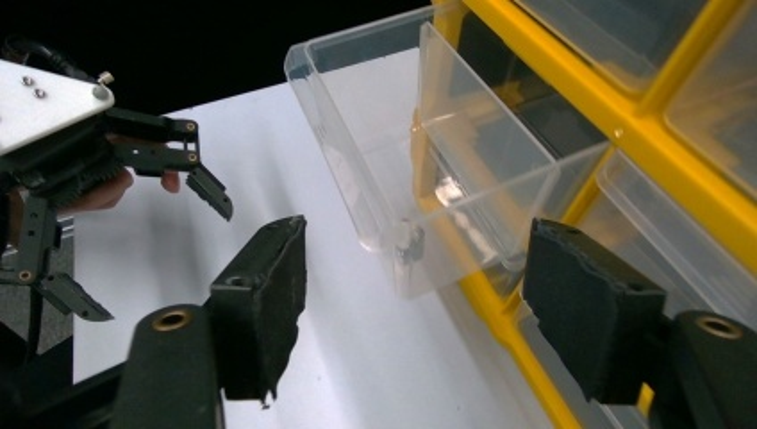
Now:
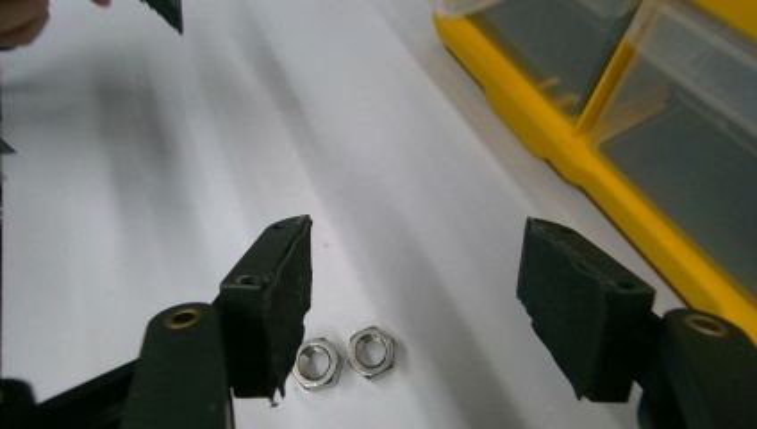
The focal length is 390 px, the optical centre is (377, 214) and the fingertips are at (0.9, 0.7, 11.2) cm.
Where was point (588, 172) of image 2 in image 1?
[510, 342]
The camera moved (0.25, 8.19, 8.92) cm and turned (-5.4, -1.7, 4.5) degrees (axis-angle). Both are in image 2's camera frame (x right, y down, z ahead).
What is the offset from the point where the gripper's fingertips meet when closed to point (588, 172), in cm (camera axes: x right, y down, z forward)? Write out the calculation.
In image 1: (510, 342)
Lens distortion: small
Corrected for the turn = (510, 342) rotated by (5.4, 1.7, -4.5) degrees = (528, 293)
Parallax in y = 293 - 172 = 121 px
Pixels from centre = 293 - 214 = 79 px
Depth = (focal length * move down - pixels from centre * move ahead) / parallax = (390 * 8.19 - 79 * 8.92) / 121 = (3194.1 - 704.68) / 121 = 2489.42 / 121 = 20.6 cm
Right of the camera = (x - centre x) * depth / focal length = (588 - 377) * 20.6 / 390 = 11.1 cm
Down from the camera = (y - centre y) * depth / focal length = (172 - 214) * 20.6 / 390 = -2.2 cm
From the fingertips = (right, down, depth) - fingertips = (11.1, -2.2, 20.6) - (0.9, 0.7, 11.2) = (10.2, -2.9, 9.4) cm
If I closed now, would that point be between the fingertips? no
